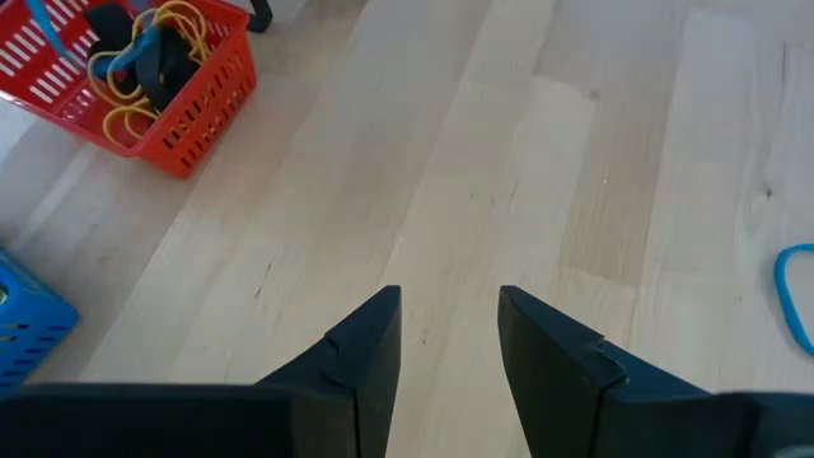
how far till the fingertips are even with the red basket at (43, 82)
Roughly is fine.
Estimated 21 cm.
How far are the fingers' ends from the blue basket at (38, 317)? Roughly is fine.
Close to 23 cm.
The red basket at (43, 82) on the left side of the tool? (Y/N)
Y
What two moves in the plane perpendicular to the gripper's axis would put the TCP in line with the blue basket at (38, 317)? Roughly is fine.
You'd move 20 cm left and 6 cm down.
